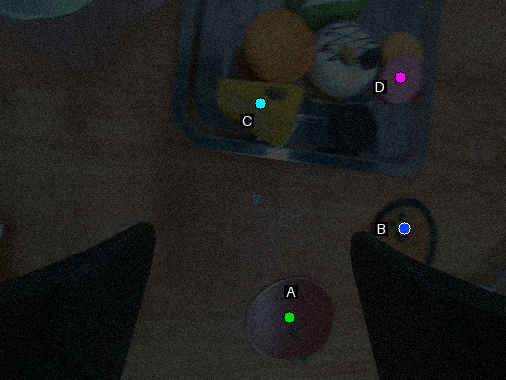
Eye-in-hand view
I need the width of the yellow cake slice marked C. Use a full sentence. The width of the yellow cake slice marked C is 0.045 metres.
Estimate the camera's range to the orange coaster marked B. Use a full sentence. Relative to the camera, the orange coaster marked B sits at a depth of 0.353 metres.
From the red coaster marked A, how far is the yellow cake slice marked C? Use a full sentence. The direct distance between the red coaster marked A and the yellow cake slice marked C works out to 0.198 metres.
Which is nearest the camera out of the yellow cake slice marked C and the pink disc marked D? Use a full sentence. Of the yellow cake slice marked C and the pink disc marked D, the one in front from the camera's view is the yellow cake slice.
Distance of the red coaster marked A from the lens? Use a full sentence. The camera's distance to the red coaster marked A comes out to 0.324 metres.
